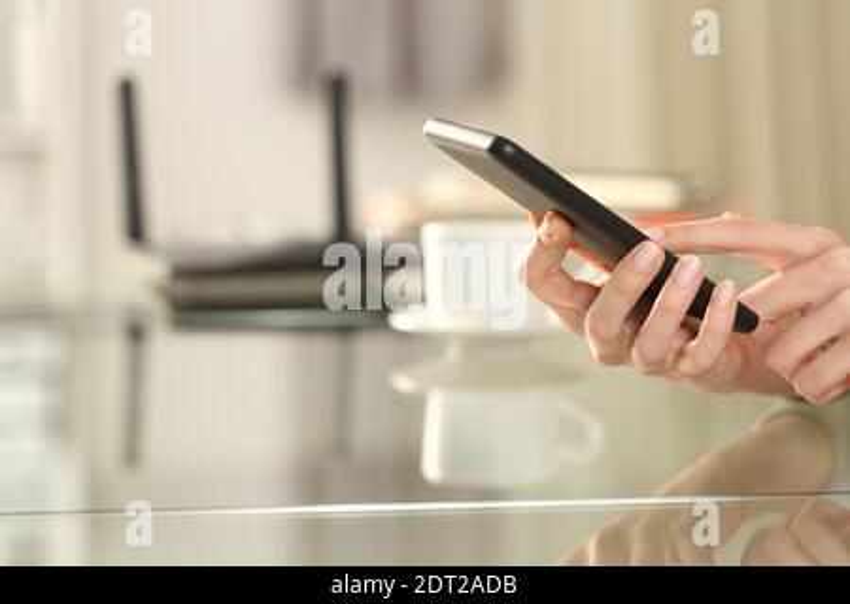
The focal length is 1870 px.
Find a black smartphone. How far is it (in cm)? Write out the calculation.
Location: (567, 202)
Opposite edges: (431, 119), (752, 327)
Size in pixels = sqrt((752 - 431)**2 + (327 - 119)**2) = 382 px
True size ~ 13.5 cm
Distance = focal length * true size / size in pixels = 1870 * 13.5 / 382 = 66.1 cm
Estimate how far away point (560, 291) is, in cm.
76.2
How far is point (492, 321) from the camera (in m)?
0.931
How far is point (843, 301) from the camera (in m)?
0.738
